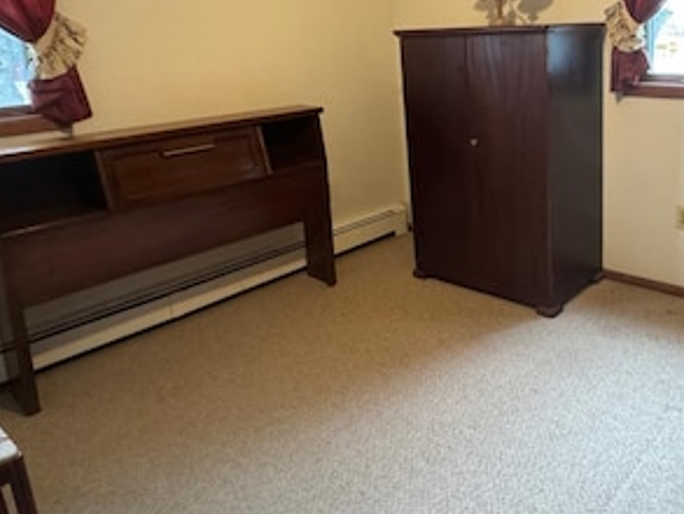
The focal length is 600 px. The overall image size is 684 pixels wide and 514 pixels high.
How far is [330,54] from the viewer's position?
345cm

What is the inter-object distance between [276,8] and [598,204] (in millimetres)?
1979

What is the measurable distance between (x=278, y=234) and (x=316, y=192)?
0.39m

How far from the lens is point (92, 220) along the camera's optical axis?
8.64 ft

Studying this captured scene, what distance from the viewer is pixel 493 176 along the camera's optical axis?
271 cm

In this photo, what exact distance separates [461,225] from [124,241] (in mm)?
1445

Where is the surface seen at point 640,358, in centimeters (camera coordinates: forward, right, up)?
(226, 118, -41)

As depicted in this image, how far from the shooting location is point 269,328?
3.00 meters

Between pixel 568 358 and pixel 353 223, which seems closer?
pixel 568 358

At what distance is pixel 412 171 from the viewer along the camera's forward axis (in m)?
3.13

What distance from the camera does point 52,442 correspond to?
2467mm

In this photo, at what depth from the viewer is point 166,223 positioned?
285 cm

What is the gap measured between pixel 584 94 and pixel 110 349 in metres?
2.39

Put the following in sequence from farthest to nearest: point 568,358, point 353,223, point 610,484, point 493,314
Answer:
point 353,223 → point 493,314 → point 568,358 → point 610,484

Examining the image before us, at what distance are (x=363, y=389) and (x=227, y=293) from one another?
1.18m

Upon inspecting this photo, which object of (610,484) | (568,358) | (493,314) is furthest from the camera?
(493,314)

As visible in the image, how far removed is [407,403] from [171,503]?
754 mm

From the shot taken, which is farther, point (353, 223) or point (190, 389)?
point (353, 223)

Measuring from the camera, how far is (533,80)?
2380 millimetres

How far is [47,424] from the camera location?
8.50ft

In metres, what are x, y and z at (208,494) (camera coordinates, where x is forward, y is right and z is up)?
(2.06, -0.34, -0.66)

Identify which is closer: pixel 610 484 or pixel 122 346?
pixel 610 484

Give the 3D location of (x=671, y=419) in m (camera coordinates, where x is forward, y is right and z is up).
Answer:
(1.92, 1.10, -0.55)
